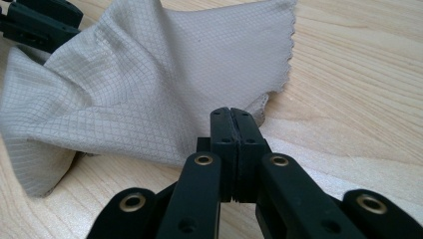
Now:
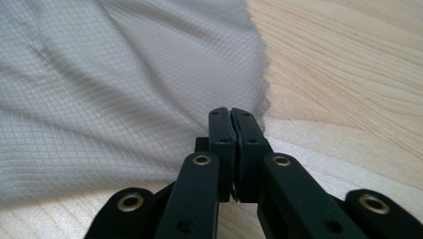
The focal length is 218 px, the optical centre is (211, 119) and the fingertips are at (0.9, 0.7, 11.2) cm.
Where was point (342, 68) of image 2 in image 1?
[400, 100]
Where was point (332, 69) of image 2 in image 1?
[388, 101]
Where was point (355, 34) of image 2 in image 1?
[409, 63]
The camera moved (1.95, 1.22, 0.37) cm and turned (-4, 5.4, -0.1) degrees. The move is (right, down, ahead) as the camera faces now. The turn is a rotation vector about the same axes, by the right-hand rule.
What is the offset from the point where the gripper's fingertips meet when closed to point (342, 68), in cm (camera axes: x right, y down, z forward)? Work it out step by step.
In image 1: (400, 100)
Lens distortion: small
Corrected for the turn = (400, 100) rotated by (4, -5.4, 0.1) degrees = (368, 87)
Disparity in x = 368 - 342 = 26 px
Pixels from centre = 368 - 211 = 157 px
Depth = (focal length · move right - pixels from centre · move ahead) / disparity = (218 · 1.95 - 157 · 0.37) / 26 = (425.1 - 58.09) / 26 = 367.01 / 26 = 14.1 cm
Right of the camera ≈ 8.6 cm
Down from the camera ≈ -3.4 cm
From the fingertips = (right, down, depth) - fingertips = (8.6, -3.4, 14.1) - (0.9, 0.7, 11.2) = (7.7, -4.1, 2.9) cm
Between the fingers? no
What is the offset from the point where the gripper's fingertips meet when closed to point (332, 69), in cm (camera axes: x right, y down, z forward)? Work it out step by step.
In image 1: (388, 101)
Lens distortion: small
Corrected for the turn = (388, 101) rotated by (4, -5.4, 0.1) degrees = (357, 88)
Disparity in x = 357 - 332 = 25 px
Pixels from centre = 357 - 211 = 146 px
Depth = (focal length · move right - pixels from centre · move ahead) / disparity = (218 · 1.95 - 146 · 0.37) / 25 = (425.1 - 54.02) / 25 = 371.08 / 25 = 14.8 cm
Right of the camera = (x - centre x) · depth / focal length = (332 - 211) · 14.8 / 218 = 8.2 cm
Down from the camera = (y - centre y) · depth / focal length = (69 - 119) · 14.8 / 218 = -3.4 cm
From the fingertips = (right, down, depth) - fingertips = (8.2, -3.4, 14.8) - (0.9, 0.7, 11.2) = (7.3, -4.1, 3.6) cm
Between the fingers? no
